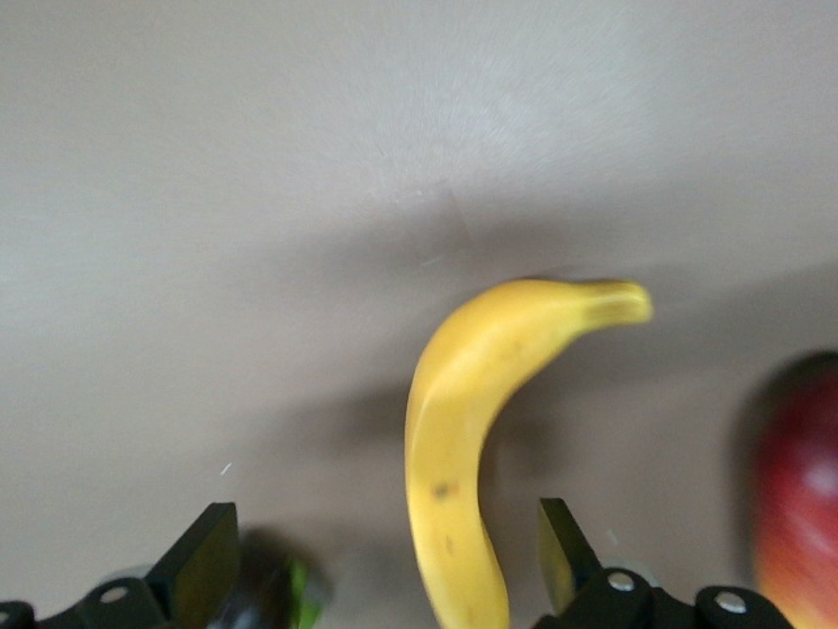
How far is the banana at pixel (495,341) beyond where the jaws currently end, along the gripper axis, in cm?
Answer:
3.2
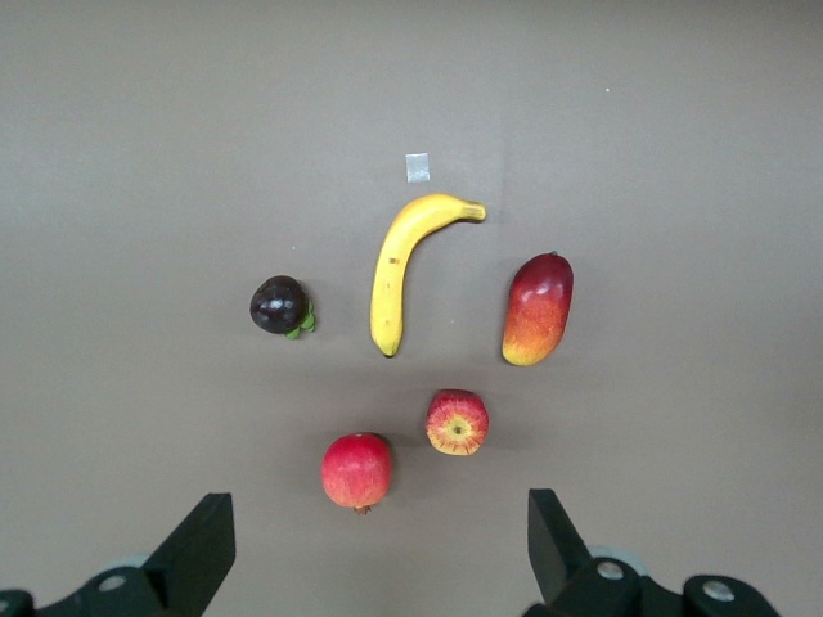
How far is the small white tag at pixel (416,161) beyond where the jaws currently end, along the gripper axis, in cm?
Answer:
39.0
